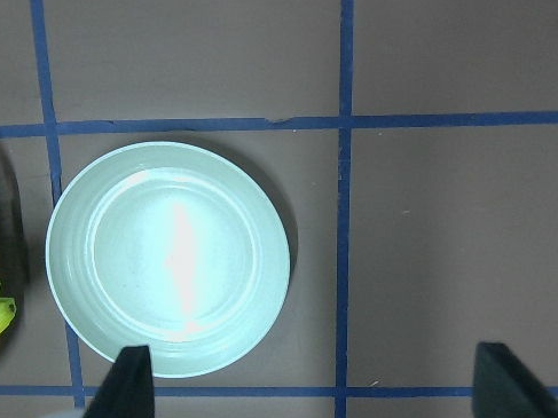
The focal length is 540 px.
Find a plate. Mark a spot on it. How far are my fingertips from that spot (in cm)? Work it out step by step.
Where the fingertips would meet: pixel (312, 356), depth ≈ 15.9 cm
Plate: pixel (169, 255), depth ≈ 45.4 cm
Forward = object depth − fingertip depth = 45.4 − 15.9 = 29.5 cm
Right of the fingertips ≈ -10.0 cm
Down from the fingertips ≈ -1.3 cm
Distance = √(forward² + right² + down²) = √(29.5² + (-10.0)² + (-1.3)²) = 31.2 cm
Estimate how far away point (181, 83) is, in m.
0.426
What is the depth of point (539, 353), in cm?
46.6
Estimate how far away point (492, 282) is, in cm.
45.3
